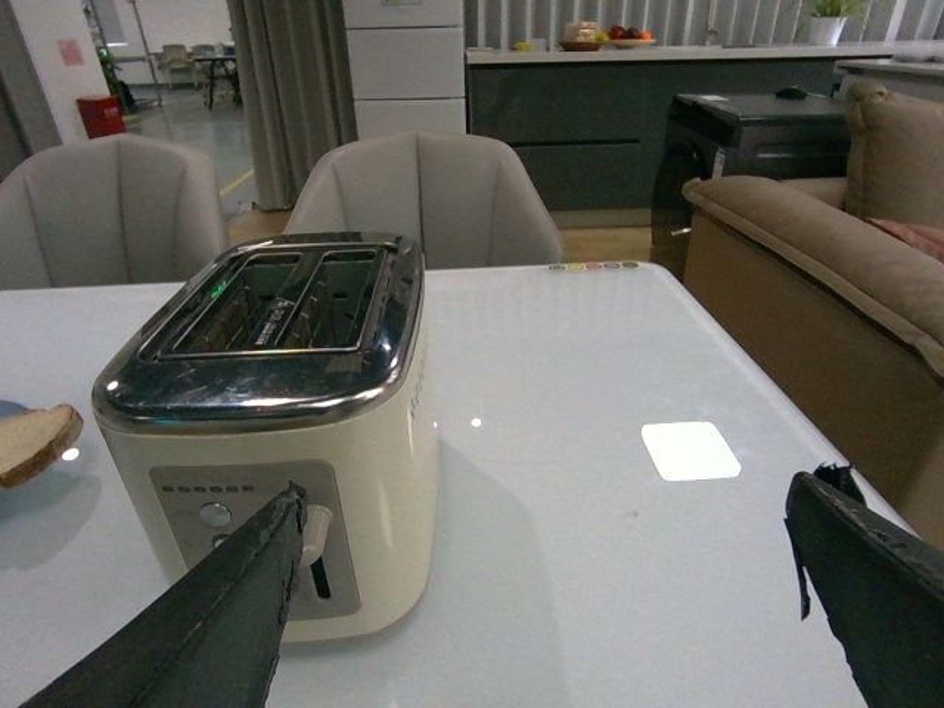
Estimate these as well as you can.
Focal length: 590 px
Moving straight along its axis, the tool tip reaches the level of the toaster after 0.153 meters.
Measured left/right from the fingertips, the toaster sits 0.099 meters left.
